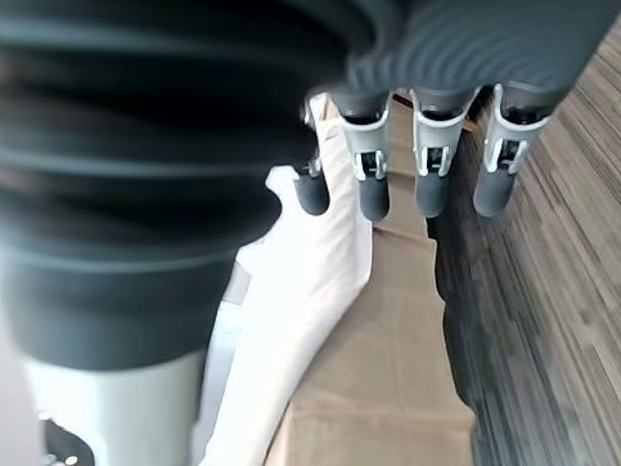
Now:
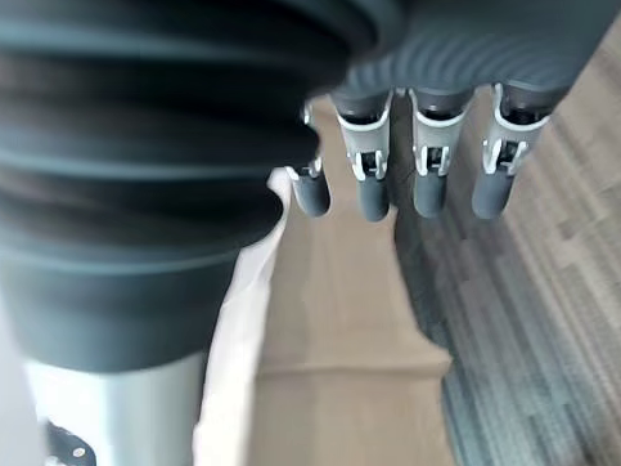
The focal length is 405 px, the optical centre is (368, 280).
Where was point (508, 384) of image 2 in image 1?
[543, 445]
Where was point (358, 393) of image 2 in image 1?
[401, 430]
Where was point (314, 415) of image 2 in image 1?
[370, 440]
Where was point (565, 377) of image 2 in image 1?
[585, 441]
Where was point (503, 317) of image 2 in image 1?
[540, 387]
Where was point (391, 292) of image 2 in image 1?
[433, 362]
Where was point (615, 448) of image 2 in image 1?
out of view
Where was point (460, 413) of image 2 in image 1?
out of view
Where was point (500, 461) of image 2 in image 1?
out of view
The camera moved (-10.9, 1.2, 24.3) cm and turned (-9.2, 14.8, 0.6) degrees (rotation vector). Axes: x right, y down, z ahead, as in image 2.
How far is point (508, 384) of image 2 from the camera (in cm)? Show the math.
Same point in image 1: (543, 445)
Lens distortion: small
Without the rotation = (543, 445) rotated by (9.2, -14.8, -0.6) degrees = (425, 363)
Shift in x = 425 - 508 = -83 px
Pixels from centre = 425 - 368 = 57 px
Depth = (focal length * move right - pixels from centre * move ahead) / shift = (405 * (-10.9) - 57 * 24.3) / (-83) = (-4414.5 - 1385.1) / (-83) = -5799.6 / (-83) = 69.9 cm
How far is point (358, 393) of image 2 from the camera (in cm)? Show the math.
Same point in image 1: (401, 430)
Lens distortion: small
Without the rotation = (401, 430) rotated by (9.2, -14.8, -0.6) degrees = (297, 361)
Shift in x = 297 - 358 = -61 px
Pixels from centre = 297 - 368 = -71 px
Depth = (focal length * move right - pixels from centre * move ahead) / shift = (405 * (-10.9) - (-71) * 24.3) / (-61) = (-4414.5 - (-1725.3)) / (-61) = -2689.2 / (-61) = 44.1 cm
